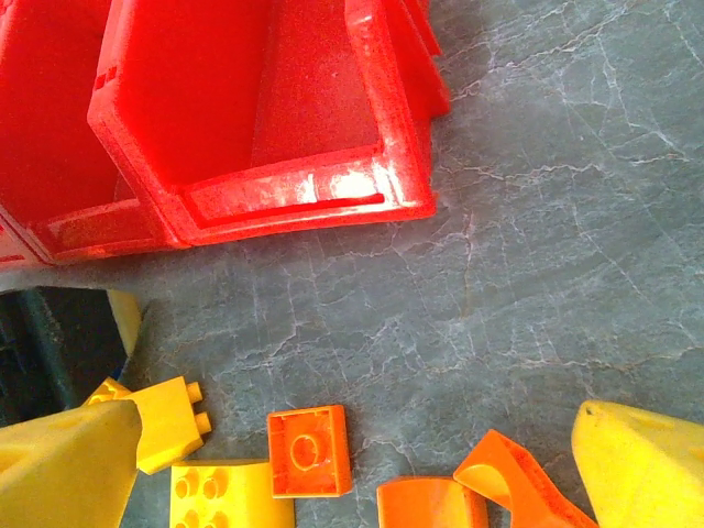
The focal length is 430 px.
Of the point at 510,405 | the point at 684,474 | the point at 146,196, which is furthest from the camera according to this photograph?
the point at 146,196

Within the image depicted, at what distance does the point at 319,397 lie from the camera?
18.3 centimetres

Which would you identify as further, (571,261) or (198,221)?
(198,221)

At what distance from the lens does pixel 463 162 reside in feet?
0.578

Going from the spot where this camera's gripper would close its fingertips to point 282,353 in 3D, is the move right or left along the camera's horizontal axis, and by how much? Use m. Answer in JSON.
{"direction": "left", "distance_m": 0.034}

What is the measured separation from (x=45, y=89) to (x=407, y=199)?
0.801ft

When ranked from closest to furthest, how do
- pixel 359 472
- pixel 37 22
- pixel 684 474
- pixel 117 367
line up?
pixel 684 474, pixel 359 472, pixel 117 367, pixel 37 22

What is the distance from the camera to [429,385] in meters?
0.162

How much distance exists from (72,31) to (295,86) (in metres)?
0.163

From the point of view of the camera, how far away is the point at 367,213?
0.155m

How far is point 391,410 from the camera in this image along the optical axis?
16.7cm

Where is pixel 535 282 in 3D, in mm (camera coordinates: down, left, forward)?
(8, -64, 153)

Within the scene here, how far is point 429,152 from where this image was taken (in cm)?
17.4

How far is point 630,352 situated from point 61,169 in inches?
11.98

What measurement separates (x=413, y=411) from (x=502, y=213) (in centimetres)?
8.3

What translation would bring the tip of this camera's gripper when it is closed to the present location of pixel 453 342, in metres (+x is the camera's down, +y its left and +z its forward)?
(-0.004, -0.036, 0.068)

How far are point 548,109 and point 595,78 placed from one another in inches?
0.74

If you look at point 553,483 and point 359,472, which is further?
point 359,472

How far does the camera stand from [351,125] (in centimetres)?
20.5

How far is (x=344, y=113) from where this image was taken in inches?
8.23

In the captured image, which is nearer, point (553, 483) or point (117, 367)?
point (553, 483)

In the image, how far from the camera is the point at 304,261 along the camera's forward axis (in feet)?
0.668

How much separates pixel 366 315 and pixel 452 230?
0.163 feet

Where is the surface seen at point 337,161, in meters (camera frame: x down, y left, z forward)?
(-0.035, 0.007, 0.150)

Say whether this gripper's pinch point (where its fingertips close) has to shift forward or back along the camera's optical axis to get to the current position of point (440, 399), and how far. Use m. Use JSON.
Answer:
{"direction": "forward", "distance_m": 0.066}

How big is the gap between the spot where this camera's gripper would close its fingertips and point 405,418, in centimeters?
7.7

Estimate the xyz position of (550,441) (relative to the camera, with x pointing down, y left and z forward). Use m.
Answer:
(0.059, -0.063, 0.139)
